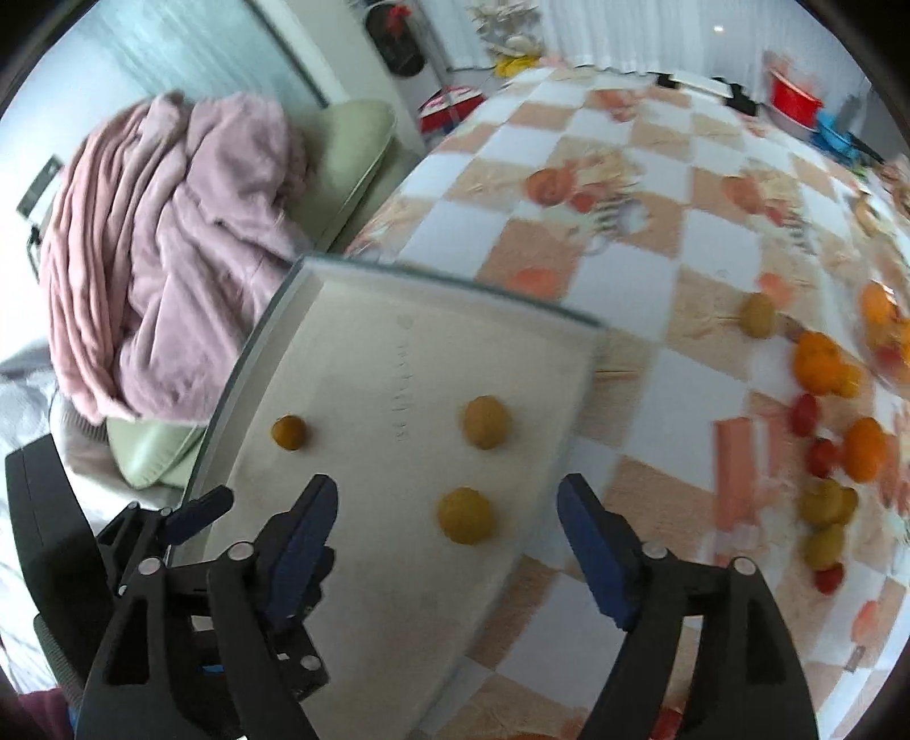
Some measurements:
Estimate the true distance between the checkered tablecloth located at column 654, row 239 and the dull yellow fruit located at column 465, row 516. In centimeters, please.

20.9

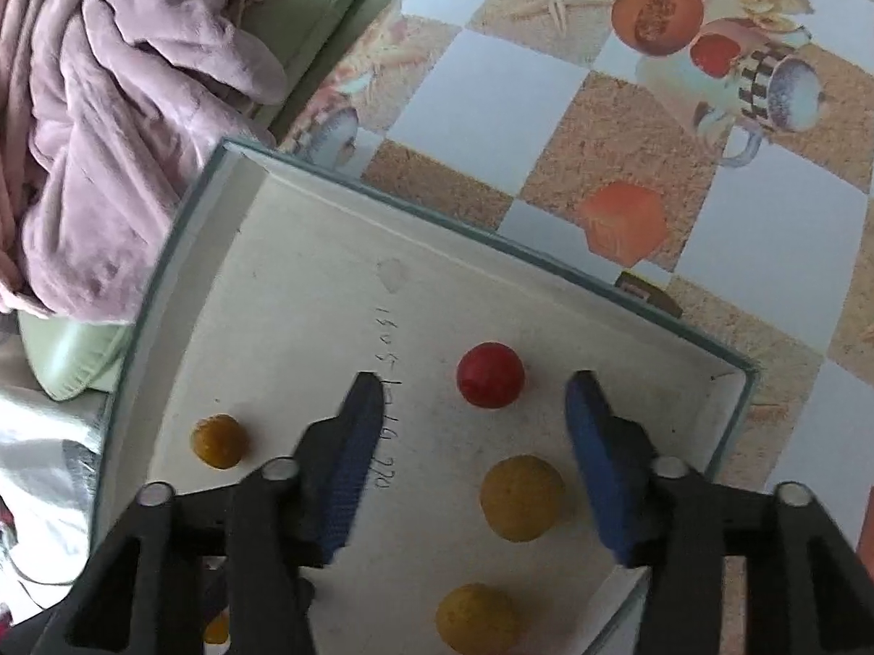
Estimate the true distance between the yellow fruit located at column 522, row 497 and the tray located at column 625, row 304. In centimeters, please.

5.8

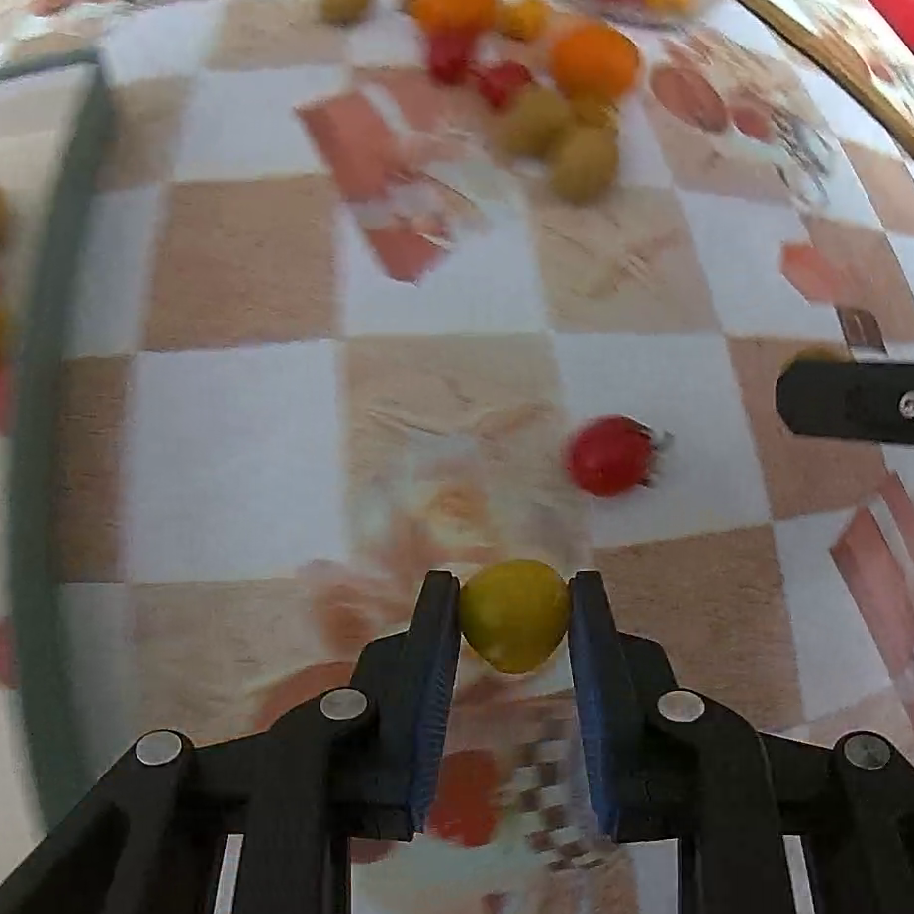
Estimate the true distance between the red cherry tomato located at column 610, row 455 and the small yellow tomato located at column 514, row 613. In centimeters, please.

6.0

